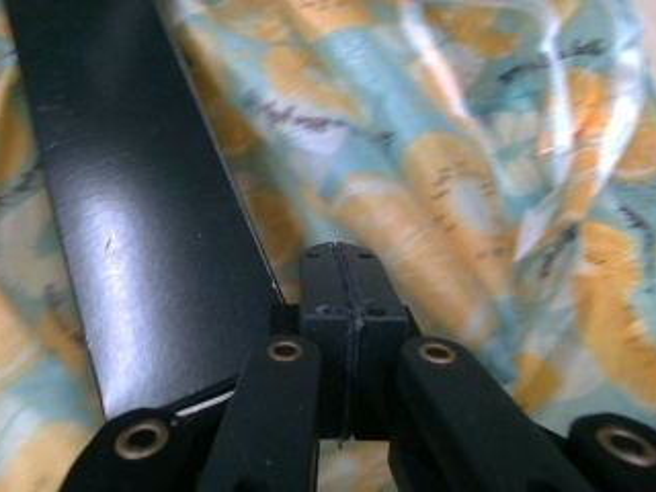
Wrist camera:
Query: Between pixel (183,263) and pixel (265,433), what's closest to the camera?
Result: pixel (265,433)
Query: How far is it from pixel (265,433) over to pixel (203,265) (mm)? Roughly is fine. Say it as you would aloud.
Result: seventy-two millimetres
Query: the depth at pixel (171,392) (mm)? Roughly is fine. Say it as you would aloud.
Result: eighty-seven millimetres
Query: Which of pixel (609,93) and pixel (203,265) is the camera farther from?
Result: pixel (609,93)
Query: Please tell me the depth of pixel (572,66) as seen from the camera. [mm] Roughly is fine. Say it as you would aloud.
Result: one hundred eighty-six millimetres
Query: What depth would a depth sensor at the camera report for pixel (103,294) (mm)? Roughly is fine. Say it as you would aloud.
Result: one hundred sixteen millimetres
